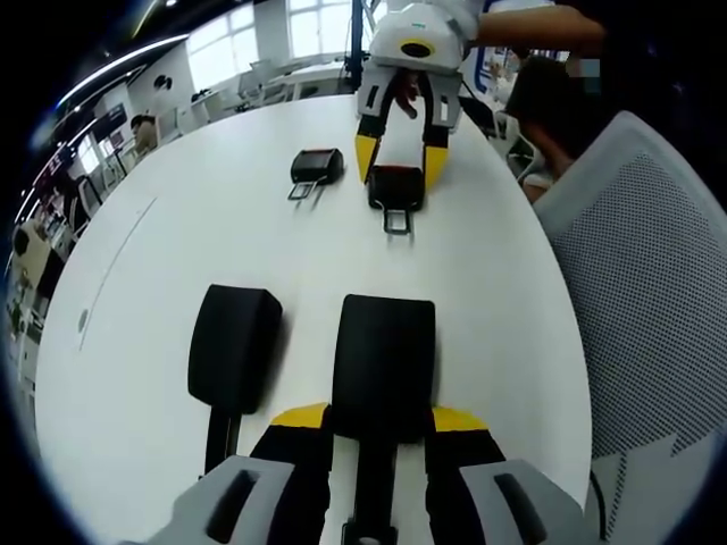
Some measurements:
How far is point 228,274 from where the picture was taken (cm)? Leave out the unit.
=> 17.6
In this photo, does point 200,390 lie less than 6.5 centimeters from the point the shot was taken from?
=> no
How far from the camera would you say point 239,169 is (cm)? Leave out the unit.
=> 27.0
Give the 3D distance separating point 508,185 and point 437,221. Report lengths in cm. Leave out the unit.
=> 13.4
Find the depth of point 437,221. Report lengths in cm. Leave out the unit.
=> 20.4
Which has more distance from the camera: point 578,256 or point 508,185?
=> point 508,185
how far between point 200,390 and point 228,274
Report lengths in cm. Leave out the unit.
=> 10.2
